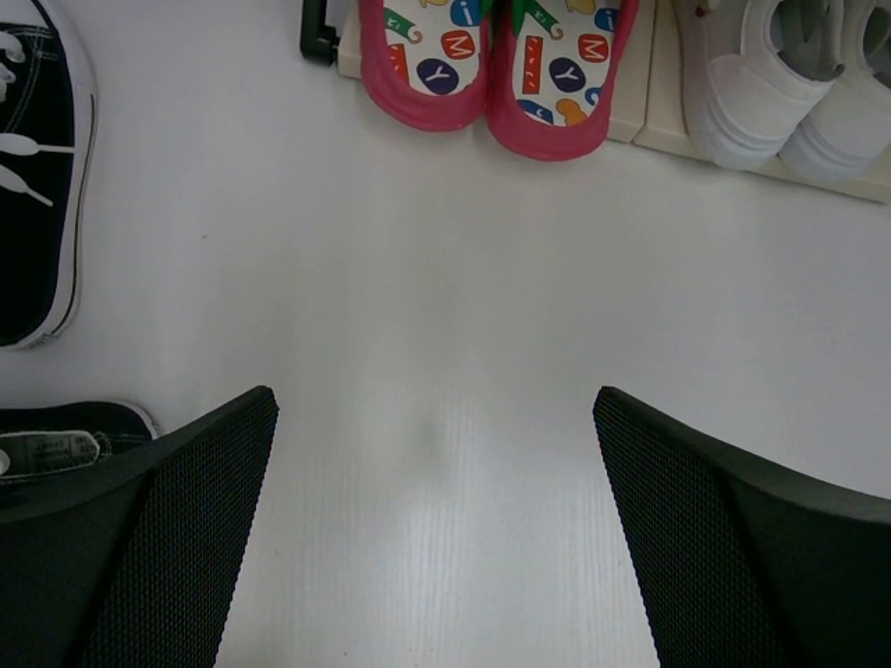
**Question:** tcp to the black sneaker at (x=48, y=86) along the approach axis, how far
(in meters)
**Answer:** 0.259

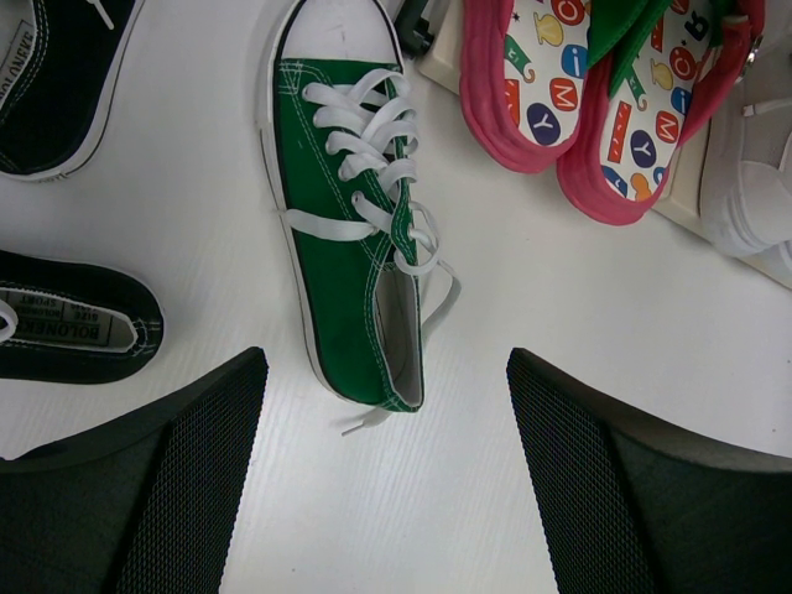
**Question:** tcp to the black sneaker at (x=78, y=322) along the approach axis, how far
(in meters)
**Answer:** 0.074

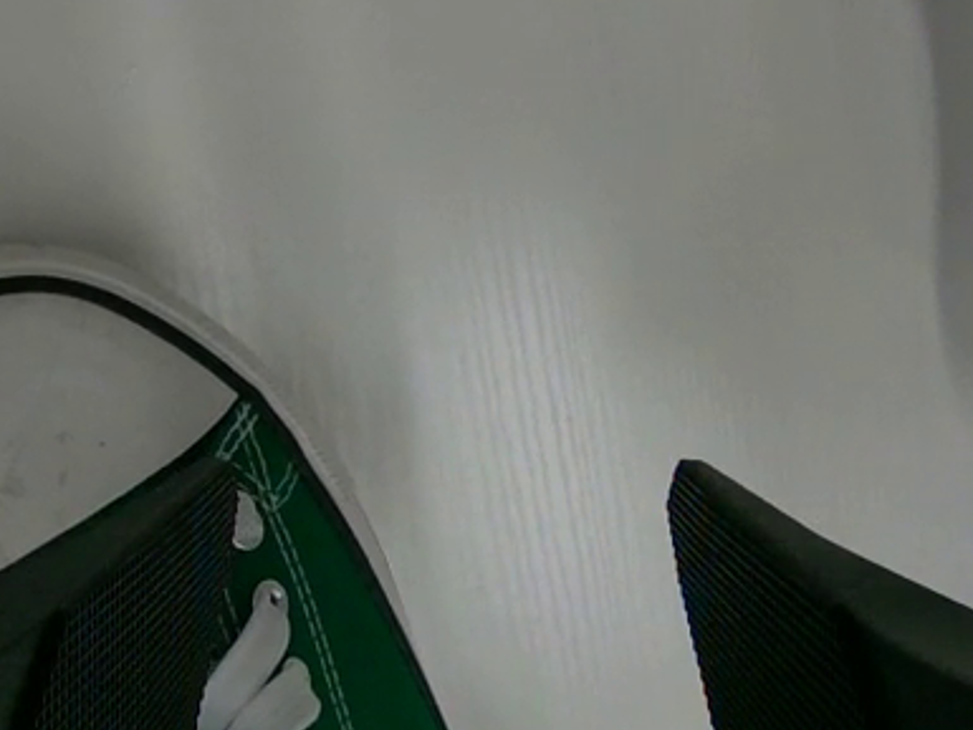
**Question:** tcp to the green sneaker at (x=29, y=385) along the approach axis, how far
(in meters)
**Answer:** 0.038

